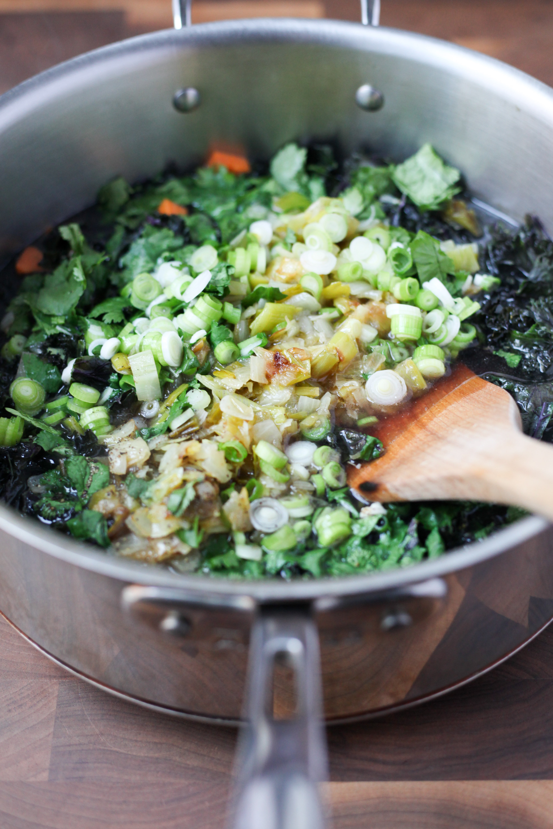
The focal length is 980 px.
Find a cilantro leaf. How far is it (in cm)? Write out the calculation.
Pixel: (426, 178)
Endpoints: (398, 164), (454, 194)
Size in pixels = √((454 − 398)² + (194 − 164)²) = 64 px
Actual size ≈ 3.0 cm
Distance from the camera = focal length × actual size ÷ size in pixels = 980 × 3.0 ÷ 64 = 45.9 cm
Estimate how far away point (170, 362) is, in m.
0.40
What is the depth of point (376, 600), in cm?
28.4
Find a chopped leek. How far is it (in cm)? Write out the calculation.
Pixel: (145, 376)
Endpoints: (140, 351), (151, 399)
Size in pixels = √((151 − 140)² + (399 − 351)²) = 49 px
Actual size ≈ 2.0 cm
Distance from the camera = focal length × actual size ÷ size in pixels = 980 × 2.0 ÷ 49 = 40.0 cm
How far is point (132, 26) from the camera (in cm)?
55.3
